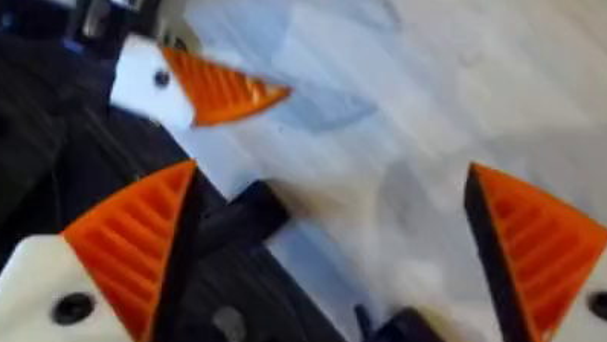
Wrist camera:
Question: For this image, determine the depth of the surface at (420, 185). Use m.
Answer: 0.458

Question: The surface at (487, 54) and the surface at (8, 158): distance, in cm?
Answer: 176.0

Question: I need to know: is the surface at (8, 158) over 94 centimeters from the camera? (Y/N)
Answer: Y

